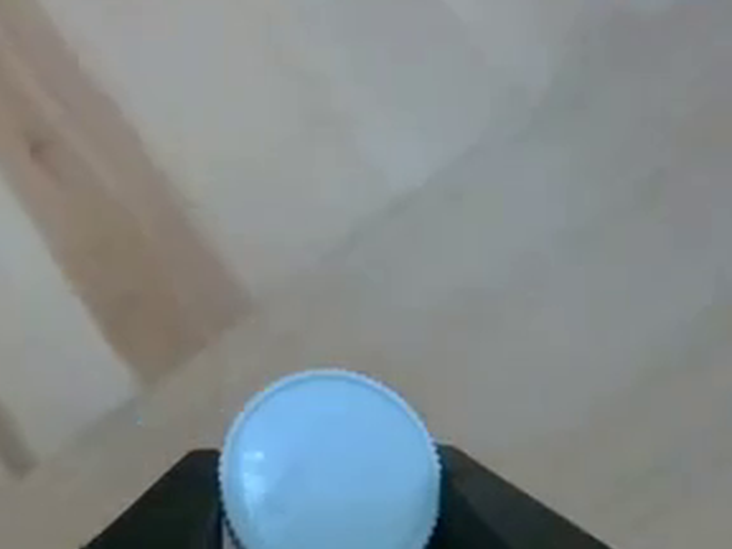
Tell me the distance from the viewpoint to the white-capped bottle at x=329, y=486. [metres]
0.09

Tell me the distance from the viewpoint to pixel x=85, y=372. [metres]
0.22

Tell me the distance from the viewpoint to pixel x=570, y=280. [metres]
0.19

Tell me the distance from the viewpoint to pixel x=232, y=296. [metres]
0.23

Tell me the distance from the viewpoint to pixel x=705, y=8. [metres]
0.21

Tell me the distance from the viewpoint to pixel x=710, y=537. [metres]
0.18

